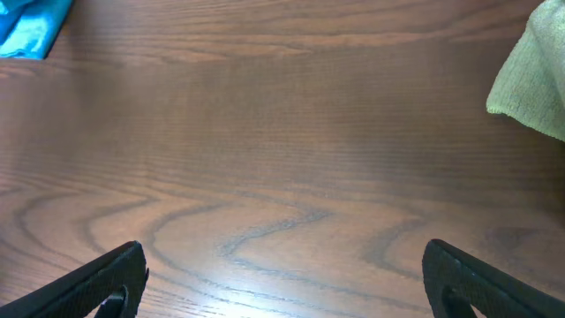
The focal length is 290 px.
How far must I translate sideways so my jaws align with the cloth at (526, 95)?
right by 20.6 cm

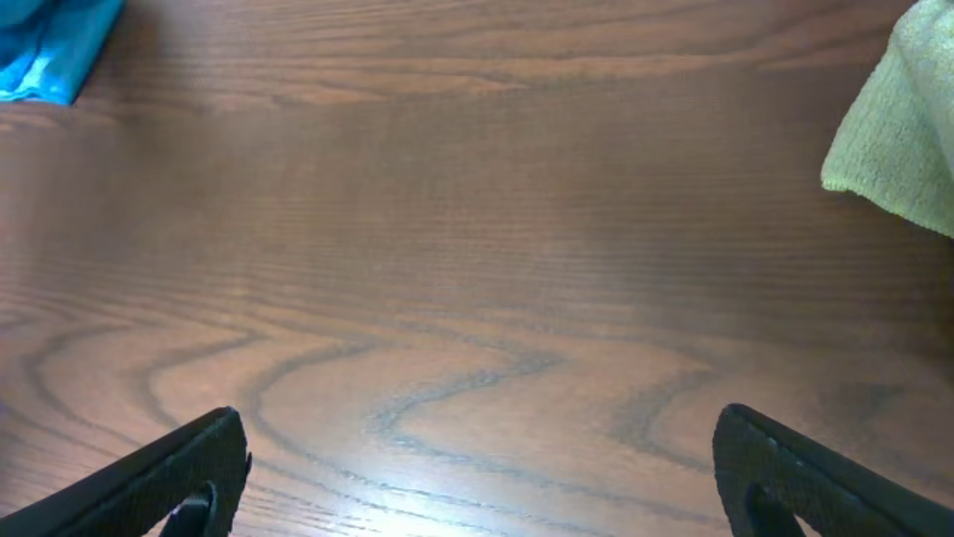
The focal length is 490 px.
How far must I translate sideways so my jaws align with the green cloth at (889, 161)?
right by 20.6 cm

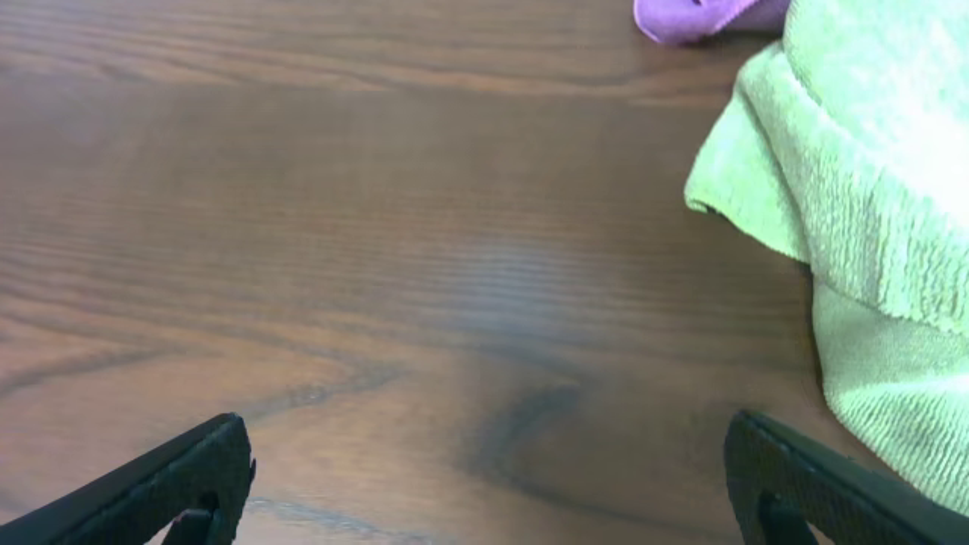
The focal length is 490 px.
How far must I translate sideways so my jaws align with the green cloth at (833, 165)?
right by 14.3 cm

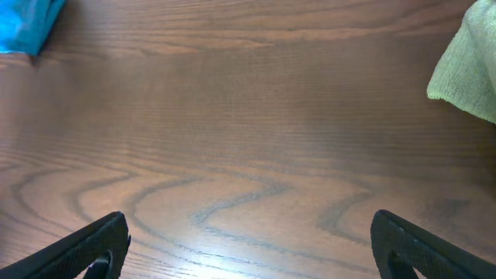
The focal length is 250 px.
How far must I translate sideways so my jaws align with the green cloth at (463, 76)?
right by 20.8 cm

